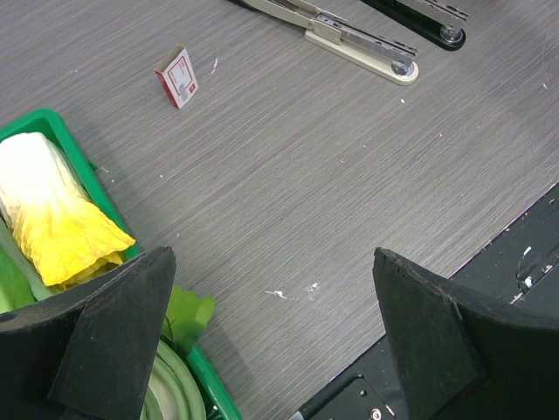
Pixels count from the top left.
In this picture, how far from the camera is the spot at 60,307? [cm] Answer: 8.0 centimetres from the camera.
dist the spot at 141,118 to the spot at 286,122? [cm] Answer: The distance is about 17.7 centimetres.
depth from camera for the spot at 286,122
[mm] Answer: Maybe 415 millimetres.
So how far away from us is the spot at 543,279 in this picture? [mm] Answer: The camera is 368 millimetres from the spot at 543,279.
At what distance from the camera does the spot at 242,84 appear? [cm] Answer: About 42.8 centimetres.
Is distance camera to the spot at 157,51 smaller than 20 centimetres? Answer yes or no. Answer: no
